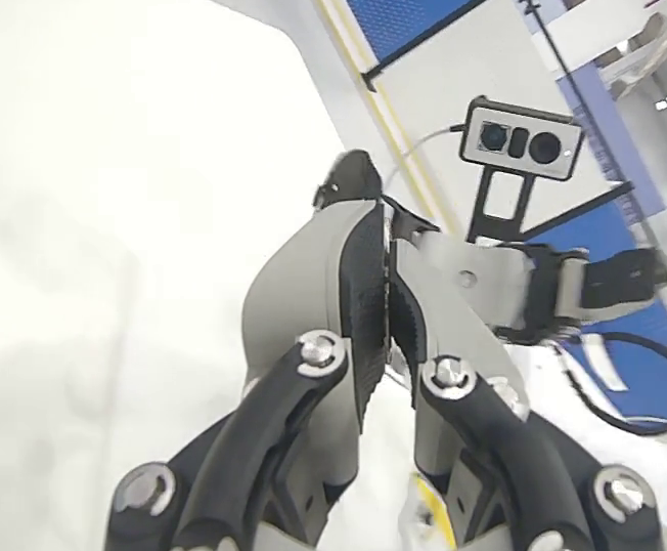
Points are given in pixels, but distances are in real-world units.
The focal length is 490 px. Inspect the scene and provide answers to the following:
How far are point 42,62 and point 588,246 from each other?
10.274ft

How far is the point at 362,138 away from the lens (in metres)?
2.84

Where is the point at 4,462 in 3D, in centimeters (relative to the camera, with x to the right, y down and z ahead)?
(-16.0, 9.1, 25.4)

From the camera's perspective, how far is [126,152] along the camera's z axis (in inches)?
15.43

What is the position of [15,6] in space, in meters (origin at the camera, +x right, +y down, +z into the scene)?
(-0.226, -0.190, 0.352)

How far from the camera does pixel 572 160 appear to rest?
258mm

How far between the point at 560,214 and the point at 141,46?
296.0cm

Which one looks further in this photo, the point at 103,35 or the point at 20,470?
the point at 103,35

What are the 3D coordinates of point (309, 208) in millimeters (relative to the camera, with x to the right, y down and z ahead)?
(-28, -81, 594)

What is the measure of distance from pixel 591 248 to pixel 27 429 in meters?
3.19

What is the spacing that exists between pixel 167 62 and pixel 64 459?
1.175 feet

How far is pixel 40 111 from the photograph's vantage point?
34.1 centimetres

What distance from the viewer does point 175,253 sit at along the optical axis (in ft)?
1.29

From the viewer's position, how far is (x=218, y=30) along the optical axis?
0.57 m

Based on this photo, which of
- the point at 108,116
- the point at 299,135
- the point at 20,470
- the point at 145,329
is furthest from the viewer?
the point at 299,135

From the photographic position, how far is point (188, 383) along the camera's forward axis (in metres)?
0.36

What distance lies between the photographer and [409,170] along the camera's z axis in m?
3.23

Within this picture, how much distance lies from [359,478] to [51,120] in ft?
1.29

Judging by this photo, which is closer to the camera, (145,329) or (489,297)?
(489,297)

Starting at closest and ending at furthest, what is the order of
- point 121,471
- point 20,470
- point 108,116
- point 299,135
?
point 20,470, point 121,471, point 108,116, point 299,135

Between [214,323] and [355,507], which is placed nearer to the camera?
[214,323]

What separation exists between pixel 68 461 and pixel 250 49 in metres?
0.51

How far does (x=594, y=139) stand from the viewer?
2741 millimetres
